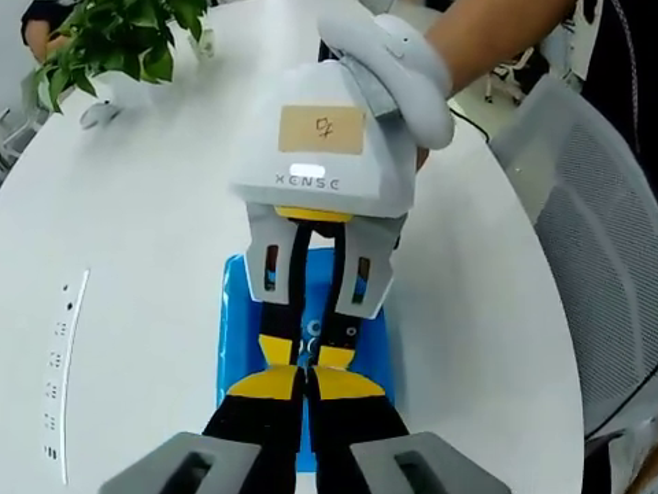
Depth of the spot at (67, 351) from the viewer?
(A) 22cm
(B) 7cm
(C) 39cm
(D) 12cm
(A) 22cm
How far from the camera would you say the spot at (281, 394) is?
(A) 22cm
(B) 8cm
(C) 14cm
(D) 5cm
(B) 8cm
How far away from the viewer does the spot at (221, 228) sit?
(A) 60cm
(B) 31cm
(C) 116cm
(B) 31cm
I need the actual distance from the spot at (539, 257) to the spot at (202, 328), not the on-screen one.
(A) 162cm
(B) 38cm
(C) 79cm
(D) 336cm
(B) 38cm
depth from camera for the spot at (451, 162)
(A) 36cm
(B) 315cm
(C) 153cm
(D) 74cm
(A) 36cm
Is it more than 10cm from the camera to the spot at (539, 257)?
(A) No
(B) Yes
(B) Yes
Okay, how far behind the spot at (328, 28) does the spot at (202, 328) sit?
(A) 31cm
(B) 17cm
(B) 17cm
